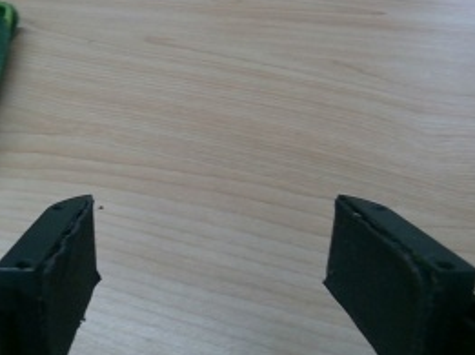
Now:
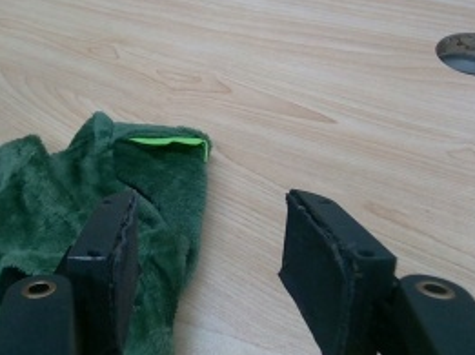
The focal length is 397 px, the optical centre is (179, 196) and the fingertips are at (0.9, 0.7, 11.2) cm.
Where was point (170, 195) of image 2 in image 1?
out of view
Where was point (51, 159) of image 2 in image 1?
out of view
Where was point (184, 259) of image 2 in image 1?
out of view
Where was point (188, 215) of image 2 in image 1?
out of view
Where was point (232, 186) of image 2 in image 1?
[40, 44]
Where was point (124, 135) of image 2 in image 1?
out of view
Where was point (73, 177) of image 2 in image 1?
out of view
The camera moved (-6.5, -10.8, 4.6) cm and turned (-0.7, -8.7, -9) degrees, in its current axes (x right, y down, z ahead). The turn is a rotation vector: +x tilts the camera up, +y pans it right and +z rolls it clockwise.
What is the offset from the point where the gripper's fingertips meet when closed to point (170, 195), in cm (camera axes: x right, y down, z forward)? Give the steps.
Same point in image 1: out of view, so can't triangulate
Estimated depth ≈ 19.5 cm
Right of the camera = (x − centre x) × depth / focal length = (170 − 179) × 19.5 / 397 = -0.4 cm
Down from the camera = (y − centre y) × depth / focal length = (195 − 196) × 19.5 / 397 = 0.0 cm
From the fingertips = (right, down, depth) − fingertips = (-0.4, 0.0, 19.5) − (0.9, 0.7, 11.2) = (-1.3, -0.7, 8.3) cm
Would the fingertips close on that exact spot? no
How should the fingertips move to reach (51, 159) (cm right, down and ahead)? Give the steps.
Same point in image 1: out of view, so can't triangulate
Estimated depth ≈ 23.1 cm
Right of the camera = (x − centre x) × depth / focal length = (51 − 179) × 23.1 / 397 = -7.4 cm
Down from the camera = (y − centre y) × depth / focal length = (159 − 196) × 23.1 / 397 = -2.2 cm
From the fingertips = (right, down, depth) − fingertips = (-7.4, -2.2, 23.1) − (0.9, 0.7, 11.2) = (-8.3, -2.9, 11.9) cm
Would the fingertips close on that exact spot? no
